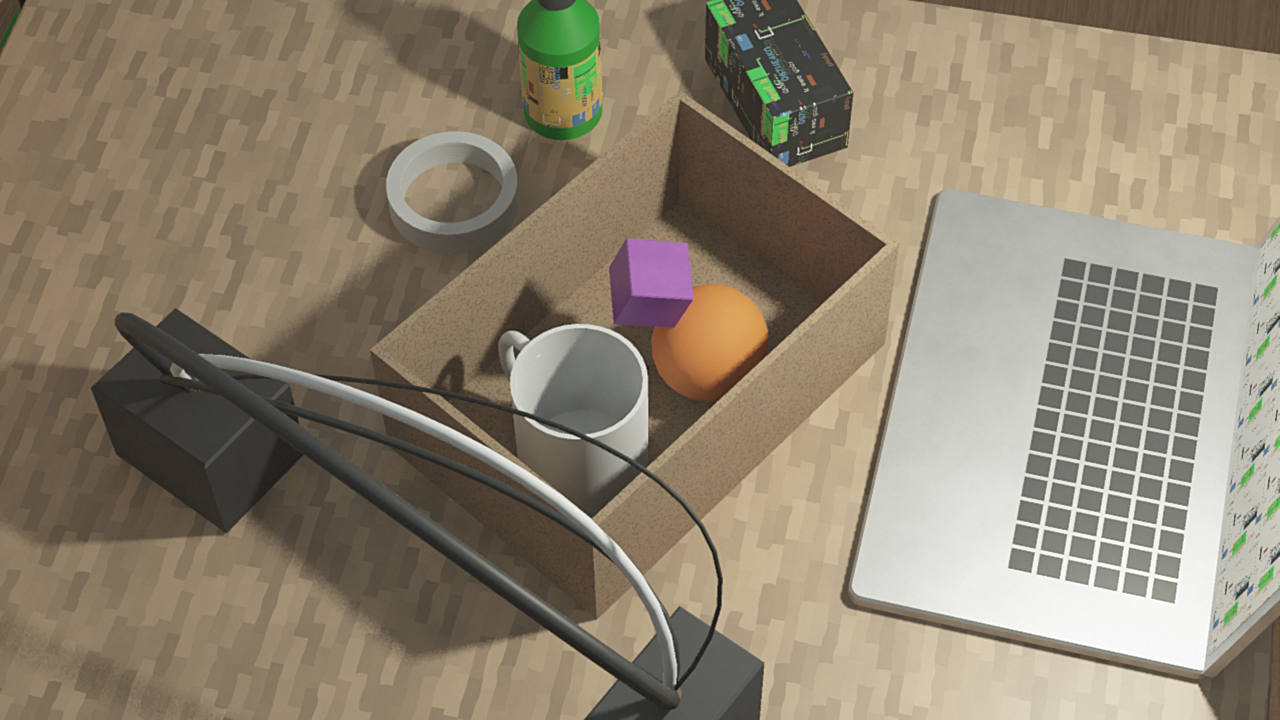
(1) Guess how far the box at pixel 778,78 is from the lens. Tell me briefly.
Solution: That's 1.68 metres.
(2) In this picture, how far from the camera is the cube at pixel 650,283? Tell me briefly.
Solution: It's 1.50 metres away.
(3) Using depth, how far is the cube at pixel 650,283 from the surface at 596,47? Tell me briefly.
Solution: Approximately 0.25 metres.
